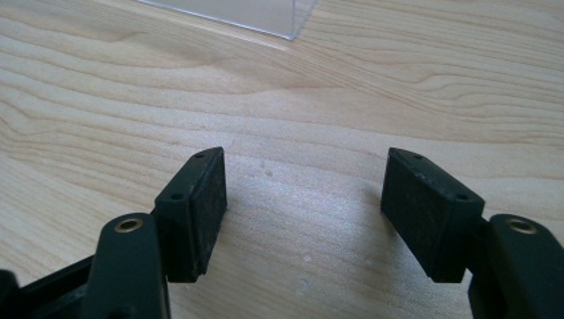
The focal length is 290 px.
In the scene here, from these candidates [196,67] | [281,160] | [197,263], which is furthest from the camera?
[196,67]

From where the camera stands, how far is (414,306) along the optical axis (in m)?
0.094

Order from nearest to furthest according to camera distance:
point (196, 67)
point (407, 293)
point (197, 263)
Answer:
1. point (197, 263)
2. point (407, 293)
3. point (196, 67)

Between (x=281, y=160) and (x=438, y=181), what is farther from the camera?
(x=281, y=160)

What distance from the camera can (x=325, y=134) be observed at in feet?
0.412

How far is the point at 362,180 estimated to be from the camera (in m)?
0.115

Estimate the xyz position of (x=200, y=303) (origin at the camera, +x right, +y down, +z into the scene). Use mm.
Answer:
(-26, 47, 93)

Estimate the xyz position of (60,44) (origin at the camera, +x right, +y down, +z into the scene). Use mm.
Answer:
(-116, -60, 151)

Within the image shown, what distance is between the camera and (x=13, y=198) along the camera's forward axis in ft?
0.360

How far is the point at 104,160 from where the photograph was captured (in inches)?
4.65

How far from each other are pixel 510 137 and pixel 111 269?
155mm

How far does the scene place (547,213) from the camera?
0.111m

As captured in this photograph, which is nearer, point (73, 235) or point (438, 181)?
point (438, 181)

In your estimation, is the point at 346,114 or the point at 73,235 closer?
the point at 73,235

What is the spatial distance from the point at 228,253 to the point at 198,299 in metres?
0.017

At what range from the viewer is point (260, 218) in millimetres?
107

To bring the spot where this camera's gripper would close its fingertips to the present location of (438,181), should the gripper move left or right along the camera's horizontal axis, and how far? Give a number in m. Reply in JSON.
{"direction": "right", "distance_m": 0.031}

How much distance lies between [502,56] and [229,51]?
143 millimetres

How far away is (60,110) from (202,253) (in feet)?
0.360

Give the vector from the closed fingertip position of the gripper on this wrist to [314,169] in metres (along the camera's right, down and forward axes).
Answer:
(0.005, -0.002, 0.005)

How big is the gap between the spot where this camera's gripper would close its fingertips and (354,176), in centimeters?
2.1

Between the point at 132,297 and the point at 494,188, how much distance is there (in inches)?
5.10

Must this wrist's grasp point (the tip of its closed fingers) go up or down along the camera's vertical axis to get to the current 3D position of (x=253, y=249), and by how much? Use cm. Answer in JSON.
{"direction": "down", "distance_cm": 2.5}

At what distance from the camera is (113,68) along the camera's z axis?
5.62 inches

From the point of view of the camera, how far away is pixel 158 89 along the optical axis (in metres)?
0.136

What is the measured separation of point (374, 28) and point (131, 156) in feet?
0.459

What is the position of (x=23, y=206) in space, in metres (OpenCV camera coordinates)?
(-0.097, 0.018, 0.108)
